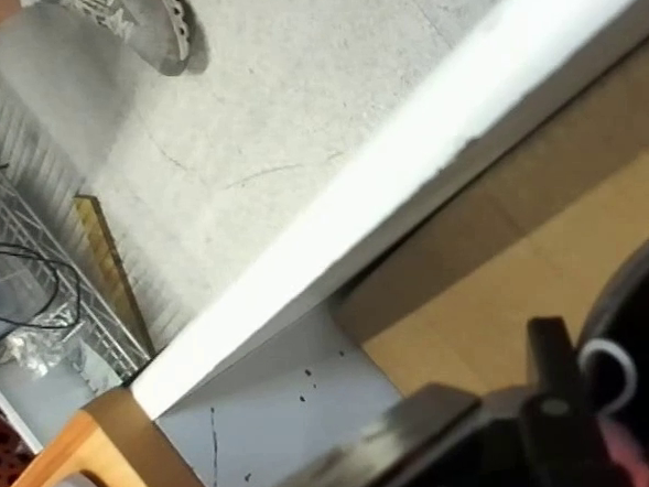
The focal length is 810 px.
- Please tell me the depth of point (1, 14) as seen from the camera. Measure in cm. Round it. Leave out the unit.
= 98
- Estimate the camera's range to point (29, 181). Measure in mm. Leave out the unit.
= 1402
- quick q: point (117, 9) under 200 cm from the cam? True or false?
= True.
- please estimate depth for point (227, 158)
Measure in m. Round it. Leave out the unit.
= 1.09
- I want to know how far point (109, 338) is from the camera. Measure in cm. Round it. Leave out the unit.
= 129
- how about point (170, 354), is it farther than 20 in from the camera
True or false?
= False.
